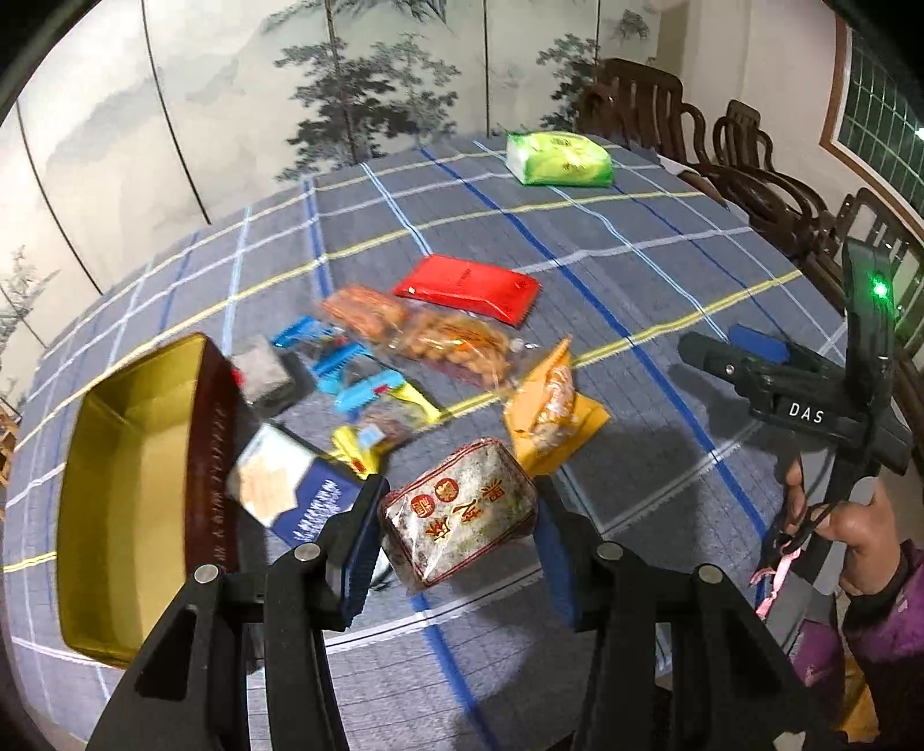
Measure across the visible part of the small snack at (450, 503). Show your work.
True size ≈ 2.8 cm
Edges: (431, 470), (480, 555)
Size in pixels = sqrt((480 - 431)^2 + (555 - 470)^2) = 98 px
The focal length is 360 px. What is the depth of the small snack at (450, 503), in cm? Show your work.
Distance = focal length * true size / size in pixels = 360 * 2.8 / 98 = 10.3 cm
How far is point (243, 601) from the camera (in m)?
0.06
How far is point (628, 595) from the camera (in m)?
0.06
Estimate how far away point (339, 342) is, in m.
0.25
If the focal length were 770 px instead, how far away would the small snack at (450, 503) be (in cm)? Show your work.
Distance = focal length * true size / size in pixels = 770 * 2.8 / 98 = 22.0 cm
